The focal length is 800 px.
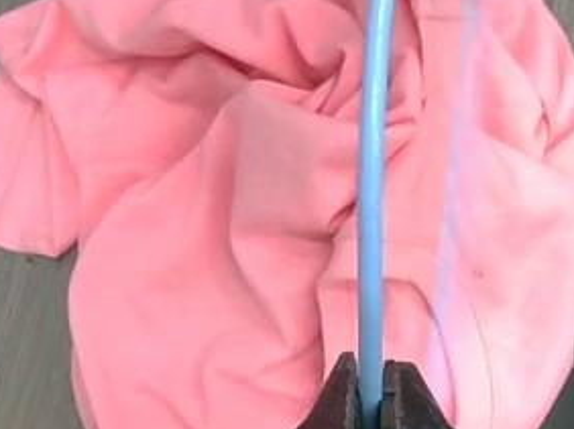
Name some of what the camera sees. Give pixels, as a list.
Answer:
- light-blue hanger (375, 88)

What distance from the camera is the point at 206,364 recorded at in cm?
32.3

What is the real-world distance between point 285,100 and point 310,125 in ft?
0.059

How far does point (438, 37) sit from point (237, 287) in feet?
0.411

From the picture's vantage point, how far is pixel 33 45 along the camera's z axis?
0.358m

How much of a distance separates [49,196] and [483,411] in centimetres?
20.2

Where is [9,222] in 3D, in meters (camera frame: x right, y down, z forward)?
(-0.116, 0.004, 0.357)

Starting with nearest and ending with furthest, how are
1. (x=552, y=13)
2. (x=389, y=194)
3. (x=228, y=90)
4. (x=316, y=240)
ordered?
1. (x=389, y=194)
2. (x=316, y=240)
3. (x=228, y=90)
4. (x=552, y=13)

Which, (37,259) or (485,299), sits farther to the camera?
(37,259)

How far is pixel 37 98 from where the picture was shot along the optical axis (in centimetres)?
36.2

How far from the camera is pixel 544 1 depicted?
369 millimetres

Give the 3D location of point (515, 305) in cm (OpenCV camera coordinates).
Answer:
(9.2, 3.7, 31.2)

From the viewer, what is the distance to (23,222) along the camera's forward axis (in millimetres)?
356

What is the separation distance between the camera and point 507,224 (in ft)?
0.987

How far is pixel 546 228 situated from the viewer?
30.4 centimetres

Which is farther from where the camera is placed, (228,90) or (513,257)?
(228,90)

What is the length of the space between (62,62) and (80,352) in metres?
0.127

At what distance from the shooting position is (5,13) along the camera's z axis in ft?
1.272
